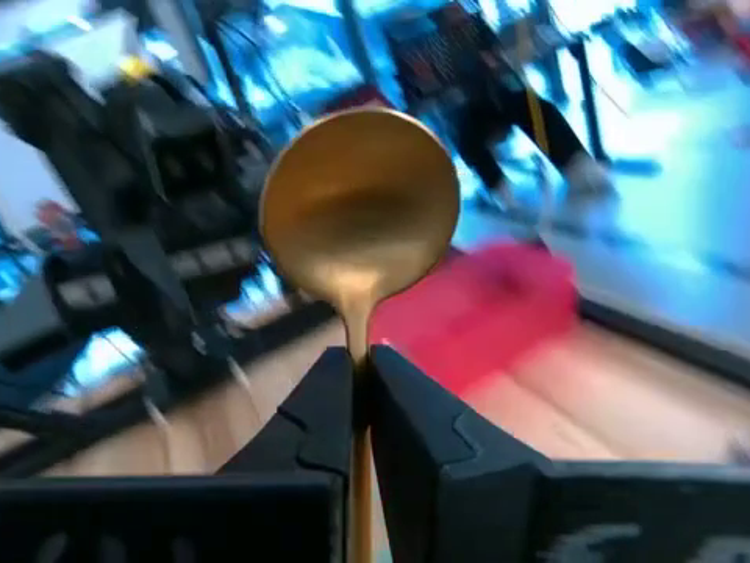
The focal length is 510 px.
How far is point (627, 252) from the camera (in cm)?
209.1
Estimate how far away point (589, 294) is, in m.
0.475
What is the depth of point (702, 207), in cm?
218.3
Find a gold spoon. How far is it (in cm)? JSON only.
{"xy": [361, 196], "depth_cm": 11.6}
